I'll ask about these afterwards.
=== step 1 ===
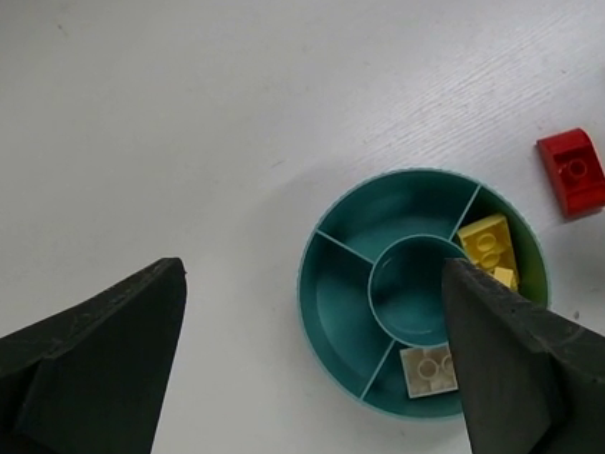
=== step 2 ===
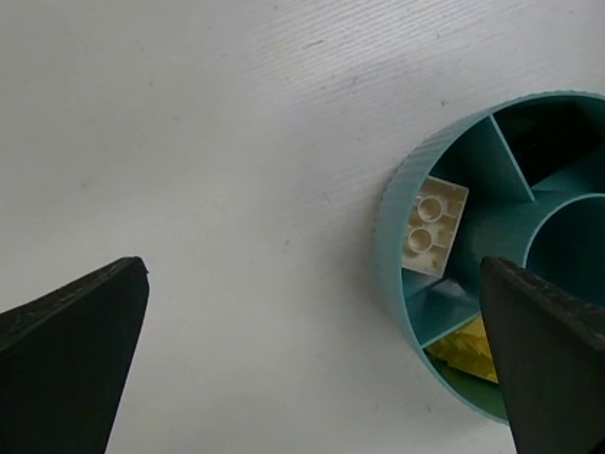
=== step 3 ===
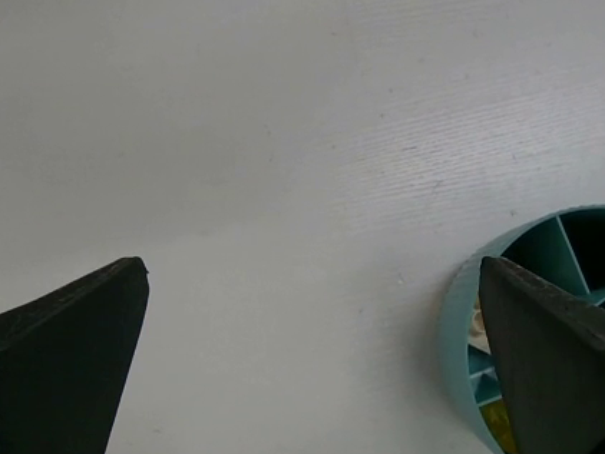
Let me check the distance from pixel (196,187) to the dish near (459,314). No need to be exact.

approximately 0.19 metres

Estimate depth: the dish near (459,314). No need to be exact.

approximately 0.28 metres

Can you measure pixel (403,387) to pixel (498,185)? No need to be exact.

approximately 0.15 metres

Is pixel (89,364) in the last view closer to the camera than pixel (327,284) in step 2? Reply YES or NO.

YES

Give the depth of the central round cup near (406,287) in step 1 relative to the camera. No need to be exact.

approximately 0.39 metres

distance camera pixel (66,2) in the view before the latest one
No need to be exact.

approximately 0.31 metres

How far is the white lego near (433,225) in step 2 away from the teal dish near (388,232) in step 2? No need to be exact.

approximately 0.03 metres

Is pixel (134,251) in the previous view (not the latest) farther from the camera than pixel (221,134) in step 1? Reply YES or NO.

NO

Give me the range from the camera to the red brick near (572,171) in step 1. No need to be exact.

approximately 0.40 metres

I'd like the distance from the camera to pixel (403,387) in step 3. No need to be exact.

approximately 0.36 metres

